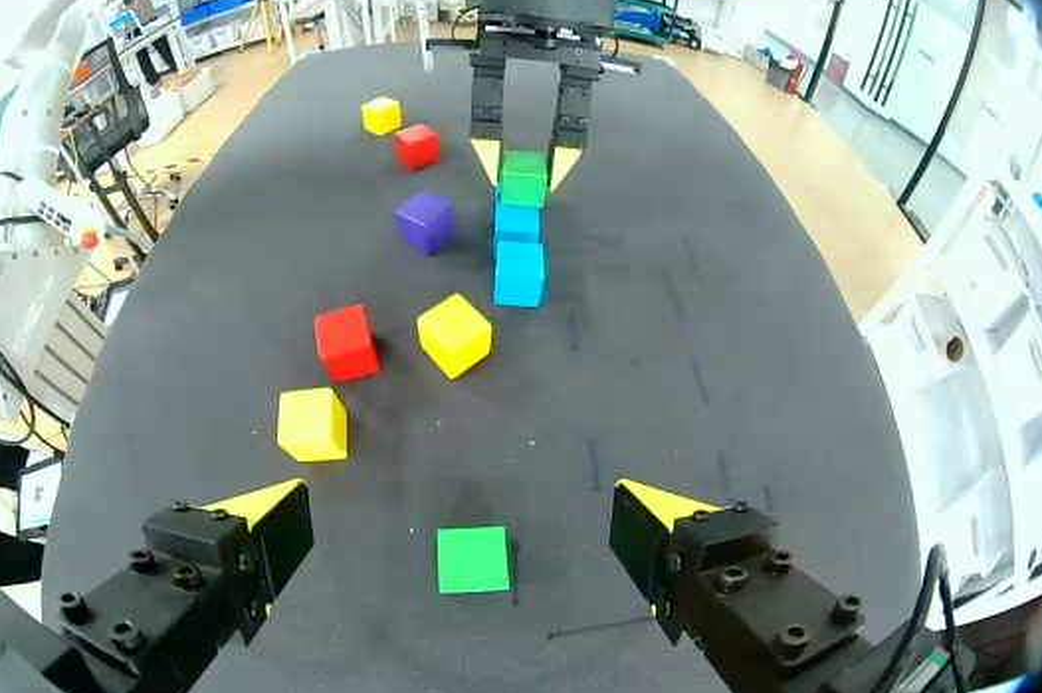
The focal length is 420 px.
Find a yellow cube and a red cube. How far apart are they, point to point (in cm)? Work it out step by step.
Yellow cube: pixel (452, 329), depth: about 22.9 cm
Red cube: pixel (341, 333), depth: about 22.7 cm
Offset in the image plane: about 6.3 cm
Depth offset = 22.9 - 22.7 = 0.2 cm
Total distance = sqrt(offset in the image plane^2 + depth offset^2) = sqrt(6.3^2 + 0.2^2) = 6.3 cm
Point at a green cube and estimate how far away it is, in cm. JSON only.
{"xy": [474, 551], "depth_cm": 16.6}
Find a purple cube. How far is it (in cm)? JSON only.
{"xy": [426, 216], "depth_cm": 28.1}
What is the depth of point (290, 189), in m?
0.353
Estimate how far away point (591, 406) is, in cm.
23.6
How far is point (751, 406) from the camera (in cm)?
23.3
